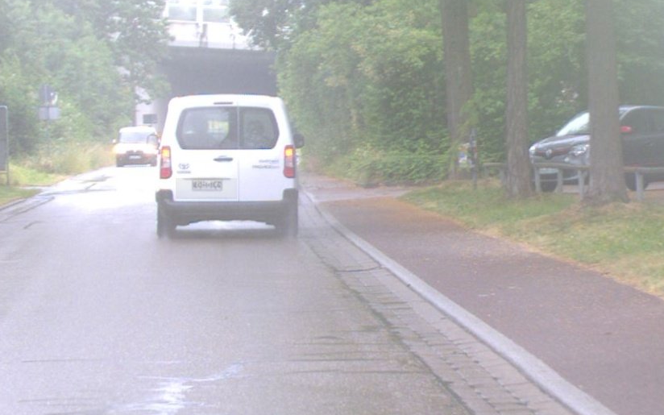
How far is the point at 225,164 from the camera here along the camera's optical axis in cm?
3394

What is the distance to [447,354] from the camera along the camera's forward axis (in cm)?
1753

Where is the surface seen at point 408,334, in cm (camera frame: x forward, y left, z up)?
(1877, -52, -86)

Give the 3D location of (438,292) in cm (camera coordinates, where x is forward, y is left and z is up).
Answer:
(2347, -91, -72)

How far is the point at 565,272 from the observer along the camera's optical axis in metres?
24.7

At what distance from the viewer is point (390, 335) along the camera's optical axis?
61.6ft

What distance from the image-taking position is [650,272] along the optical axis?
22600 millimetres

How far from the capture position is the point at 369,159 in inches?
2646

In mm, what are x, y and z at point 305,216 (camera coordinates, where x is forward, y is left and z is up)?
(34007, 320, -111)

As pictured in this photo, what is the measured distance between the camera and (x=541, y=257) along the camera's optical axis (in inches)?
1068

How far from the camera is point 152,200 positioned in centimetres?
3390

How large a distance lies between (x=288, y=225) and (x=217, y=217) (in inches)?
38.7

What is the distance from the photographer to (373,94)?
229 ft
